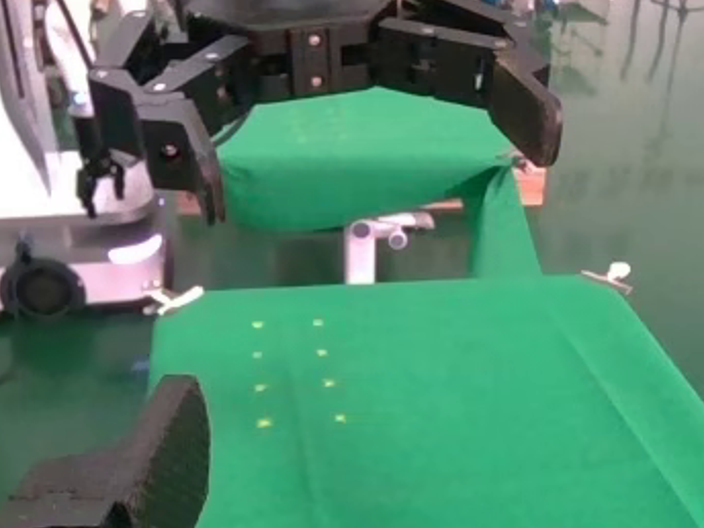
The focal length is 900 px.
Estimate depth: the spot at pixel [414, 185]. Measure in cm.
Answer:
146.7 cm
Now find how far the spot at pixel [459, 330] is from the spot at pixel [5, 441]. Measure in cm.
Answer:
99.3 cm
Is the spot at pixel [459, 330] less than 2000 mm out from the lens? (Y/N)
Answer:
Y
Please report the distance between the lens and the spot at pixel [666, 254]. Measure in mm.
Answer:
2264 mm
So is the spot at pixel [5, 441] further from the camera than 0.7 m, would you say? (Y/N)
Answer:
Y
